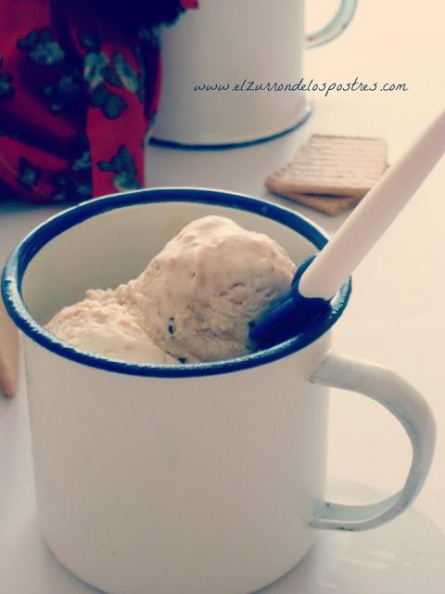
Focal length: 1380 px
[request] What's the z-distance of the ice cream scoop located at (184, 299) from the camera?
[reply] 38.7 cm
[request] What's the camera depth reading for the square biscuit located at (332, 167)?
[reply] 62.3 cm
